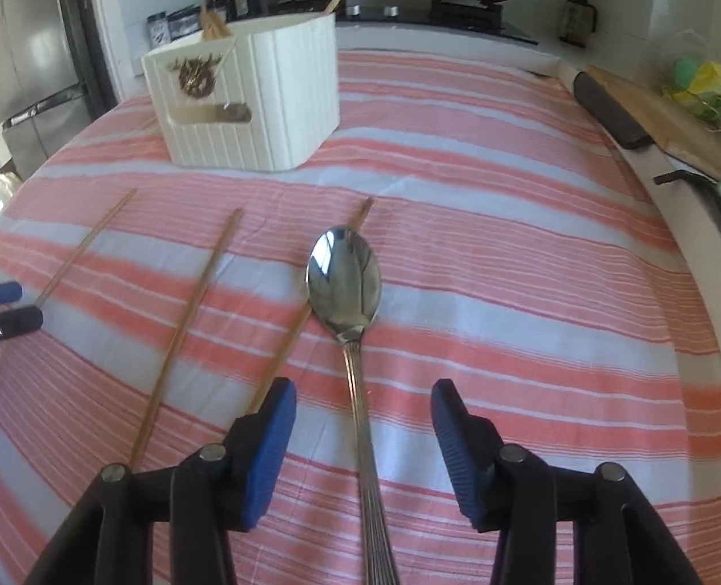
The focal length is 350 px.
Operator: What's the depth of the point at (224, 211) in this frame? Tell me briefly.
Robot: Somewhere near 248 mm.
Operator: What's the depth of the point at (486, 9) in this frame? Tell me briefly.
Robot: Somewhere near 602 mm.
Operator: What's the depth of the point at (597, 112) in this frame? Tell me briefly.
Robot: Somewhere near 353 mm.
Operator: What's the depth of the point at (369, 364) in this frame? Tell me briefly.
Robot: Somewhere near 168 mm.
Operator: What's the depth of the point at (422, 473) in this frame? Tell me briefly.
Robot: Somewhere near 134 mm.
